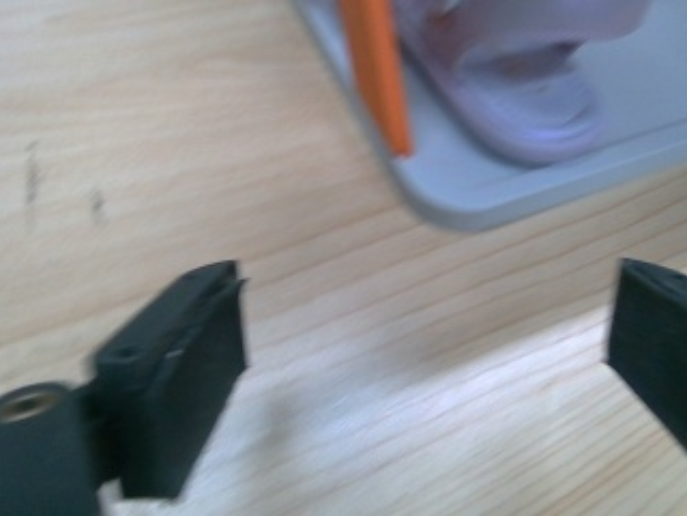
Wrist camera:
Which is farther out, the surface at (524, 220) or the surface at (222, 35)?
the surface at (222, 35)

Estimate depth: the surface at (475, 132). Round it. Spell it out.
sixteen centimetres

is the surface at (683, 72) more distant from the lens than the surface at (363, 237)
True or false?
true

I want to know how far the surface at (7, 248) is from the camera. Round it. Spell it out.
sixteen centimetres

